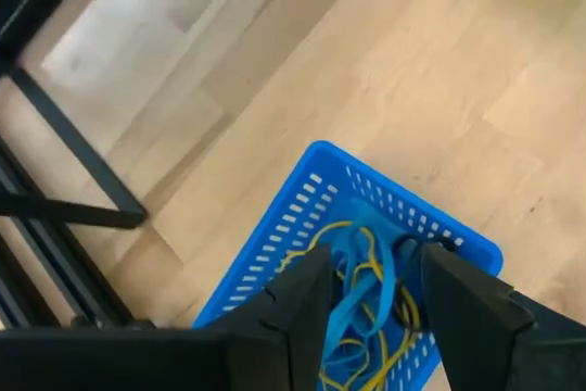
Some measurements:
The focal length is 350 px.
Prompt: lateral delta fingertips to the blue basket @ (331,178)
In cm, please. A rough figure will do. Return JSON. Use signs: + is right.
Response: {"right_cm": -2}

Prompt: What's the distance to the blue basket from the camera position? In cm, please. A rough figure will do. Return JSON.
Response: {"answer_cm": 22}

